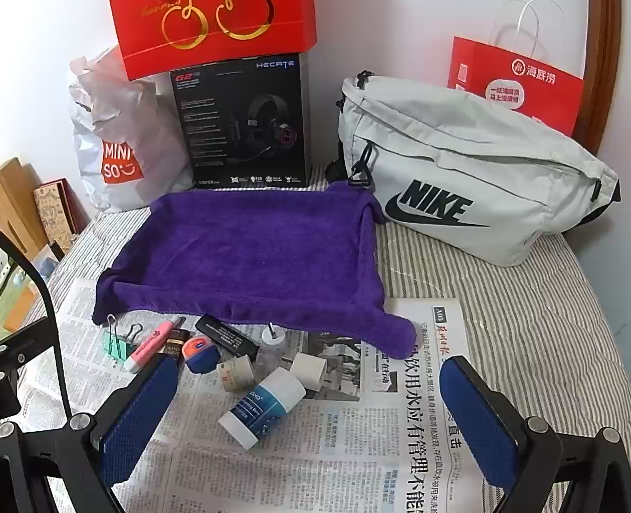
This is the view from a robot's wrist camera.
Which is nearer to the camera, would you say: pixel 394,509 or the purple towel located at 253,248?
It's pixel 394,509.
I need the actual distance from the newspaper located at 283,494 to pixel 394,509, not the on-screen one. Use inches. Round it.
Roughly 4 in.
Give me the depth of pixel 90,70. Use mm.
That's 276 mm.
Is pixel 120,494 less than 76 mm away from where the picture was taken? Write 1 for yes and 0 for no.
0
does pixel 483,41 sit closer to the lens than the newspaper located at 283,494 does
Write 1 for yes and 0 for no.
0
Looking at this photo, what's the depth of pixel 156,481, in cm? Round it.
About 19 cm from the camera.
